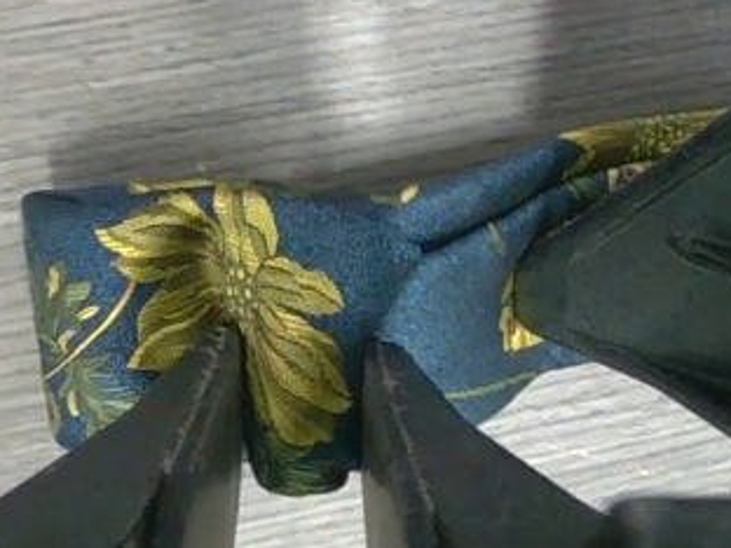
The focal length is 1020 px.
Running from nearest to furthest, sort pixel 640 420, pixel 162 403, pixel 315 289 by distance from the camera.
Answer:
1. pixel 162 403
2. pixel 315 289
3. pixel 640 420

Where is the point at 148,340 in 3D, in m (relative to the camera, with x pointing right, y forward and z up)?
(-0.031, 0.144, -0.009)

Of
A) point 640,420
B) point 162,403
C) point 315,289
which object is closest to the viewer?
point 162,403

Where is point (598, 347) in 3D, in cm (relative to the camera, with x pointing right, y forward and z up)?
(3.5, 15.7, -1.1)

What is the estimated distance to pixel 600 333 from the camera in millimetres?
155

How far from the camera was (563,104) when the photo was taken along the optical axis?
0.174 m

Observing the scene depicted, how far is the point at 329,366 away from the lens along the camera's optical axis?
143mm

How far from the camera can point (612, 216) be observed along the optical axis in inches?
5.71

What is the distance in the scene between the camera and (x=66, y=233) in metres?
0.142

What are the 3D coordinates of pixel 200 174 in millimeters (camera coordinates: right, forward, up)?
(-27, 165, 16)

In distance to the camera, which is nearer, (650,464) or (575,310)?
(575,310)

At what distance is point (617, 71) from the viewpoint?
174 mm

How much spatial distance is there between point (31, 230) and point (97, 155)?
0.020 metres

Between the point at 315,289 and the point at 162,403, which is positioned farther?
the point at 315,289

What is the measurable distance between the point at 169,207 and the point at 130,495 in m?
0.063

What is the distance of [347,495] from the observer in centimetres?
19.1

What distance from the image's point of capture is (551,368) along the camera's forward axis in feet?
0.579

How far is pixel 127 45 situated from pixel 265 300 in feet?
0.157

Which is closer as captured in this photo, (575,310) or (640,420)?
(575,310)

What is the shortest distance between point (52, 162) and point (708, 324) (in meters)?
0.102

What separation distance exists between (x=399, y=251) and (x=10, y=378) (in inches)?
2.85

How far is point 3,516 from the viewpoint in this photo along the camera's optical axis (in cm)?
8.1

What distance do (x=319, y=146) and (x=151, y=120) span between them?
0.028m
